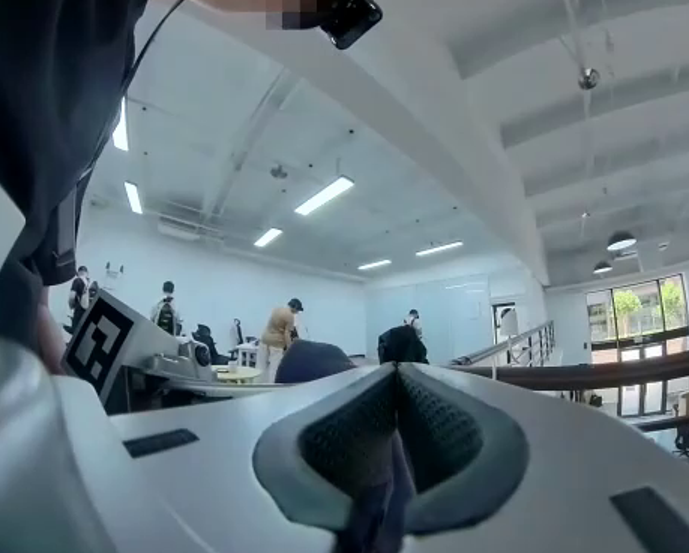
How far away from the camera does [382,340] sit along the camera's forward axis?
217.7 centimetres

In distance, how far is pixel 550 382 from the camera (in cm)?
52.0

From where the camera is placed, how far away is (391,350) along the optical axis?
6.943ft

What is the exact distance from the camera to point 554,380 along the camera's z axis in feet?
1.671
